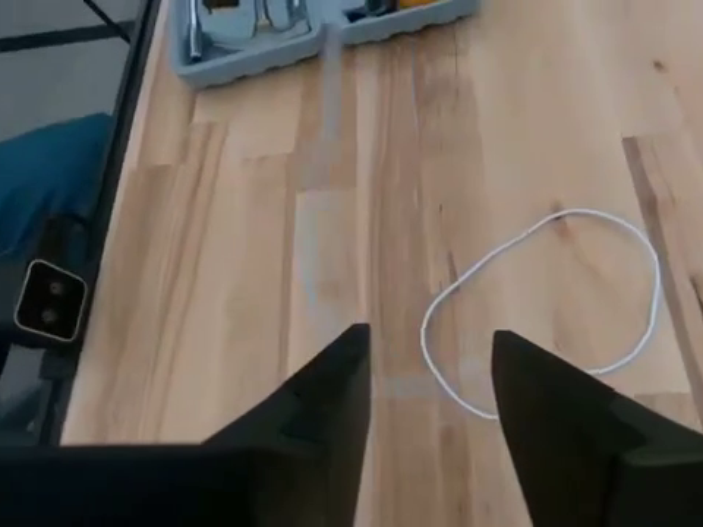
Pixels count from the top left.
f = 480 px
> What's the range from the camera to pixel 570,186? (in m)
Approx. 0.290 metres
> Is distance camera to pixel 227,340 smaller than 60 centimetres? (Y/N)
Y
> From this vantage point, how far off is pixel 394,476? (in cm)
Approx. 24.8 centimetres
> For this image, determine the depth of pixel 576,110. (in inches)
Approx. 12.2 inches
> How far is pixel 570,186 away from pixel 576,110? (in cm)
Approx. 6.1 centimetres
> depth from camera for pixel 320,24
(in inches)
Approx. 14.1 inches
